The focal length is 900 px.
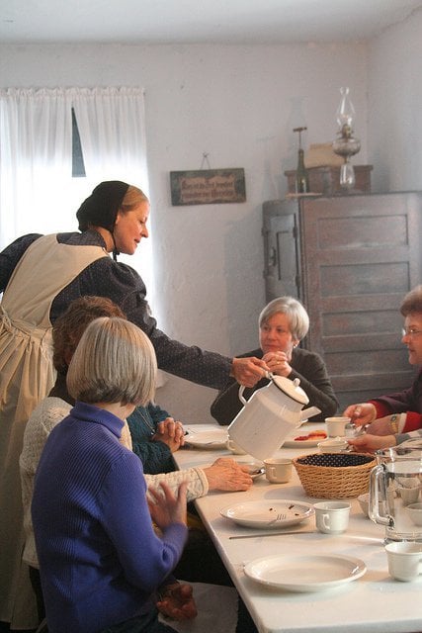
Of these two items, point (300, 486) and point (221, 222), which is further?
point (221, 222)

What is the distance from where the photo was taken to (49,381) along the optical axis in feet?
9.00

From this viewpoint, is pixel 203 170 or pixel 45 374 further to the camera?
pixel 203 170

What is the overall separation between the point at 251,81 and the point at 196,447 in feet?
9.78

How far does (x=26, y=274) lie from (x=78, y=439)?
1211mm

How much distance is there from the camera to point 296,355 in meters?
3.61

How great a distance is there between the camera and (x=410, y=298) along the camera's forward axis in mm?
2951

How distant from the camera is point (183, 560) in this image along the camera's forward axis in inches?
99.0

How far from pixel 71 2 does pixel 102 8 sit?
0.19m

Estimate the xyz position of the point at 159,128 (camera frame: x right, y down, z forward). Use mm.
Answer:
(-296, -1083, 5176)

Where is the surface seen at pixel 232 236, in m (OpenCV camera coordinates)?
(0.13, -0.47, 5.29)

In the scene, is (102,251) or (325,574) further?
(102,251)

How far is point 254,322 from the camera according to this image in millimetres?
5359

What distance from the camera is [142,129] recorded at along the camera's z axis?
201 inches

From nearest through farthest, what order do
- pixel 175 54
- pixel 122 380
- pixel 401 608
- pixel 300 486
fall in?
pixel 401 608
pixel 122 380
pixel 300 486
pixel 175 54

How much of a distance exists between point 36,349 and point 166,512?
1007 millimetres

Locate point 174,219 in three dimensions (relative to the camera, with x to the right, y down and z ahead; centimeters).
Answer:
(-21, -57, 523)

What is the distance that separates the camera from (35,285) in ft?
8.94

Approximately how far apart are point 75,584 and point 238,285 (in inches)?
149

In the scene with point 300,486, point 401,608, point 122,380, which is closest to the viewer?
point 401,608

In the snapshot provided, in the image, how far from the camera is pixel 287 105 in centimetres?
529

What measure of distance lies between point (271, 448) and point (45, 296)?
84 cm

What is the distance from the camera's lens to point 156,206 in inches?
205
